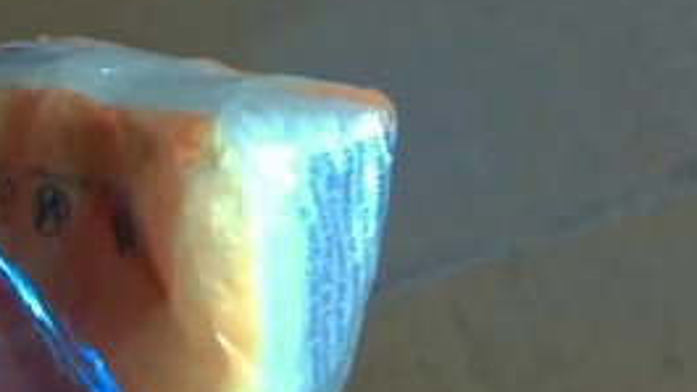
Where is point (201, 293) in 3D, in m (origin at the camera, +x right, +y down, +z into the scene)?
(-0.013, 0.008, 0.072)

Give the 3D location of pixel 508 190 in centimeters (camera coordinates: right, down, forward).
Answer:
(4.0, -0.1, 22.5)

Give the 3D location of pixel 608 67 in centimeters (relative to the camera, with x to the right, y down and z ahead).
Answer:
(6.0, -3.0, 21.2)

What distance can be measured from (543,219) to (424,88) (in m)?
0.045

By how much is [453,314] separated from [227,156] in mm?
174

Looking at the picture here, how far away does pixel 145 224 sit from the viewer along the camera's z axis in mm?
73

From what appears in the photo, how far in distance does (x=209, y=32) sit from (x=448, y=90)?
64mm

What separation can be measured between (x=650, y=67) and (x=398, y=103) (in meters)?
0.059

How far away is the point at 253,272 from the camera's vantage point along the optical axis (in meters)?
0.073

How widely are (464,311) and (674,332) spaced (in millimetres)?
52

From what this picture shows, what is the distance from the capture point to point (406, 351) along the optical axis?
243 millimetres

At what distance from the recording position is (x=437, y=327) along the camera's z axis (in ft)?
0.784

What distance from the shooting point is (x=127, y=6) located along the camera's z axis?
0.226m

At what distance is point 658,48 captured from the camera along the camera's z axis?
20.9 centimetres

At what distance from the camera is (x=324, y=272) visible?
84mm

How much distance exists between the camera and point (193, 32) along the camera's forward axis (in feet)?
0.739

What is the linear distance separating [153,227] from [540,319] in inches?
6.97

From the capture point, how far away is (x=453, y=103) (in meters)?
0.221
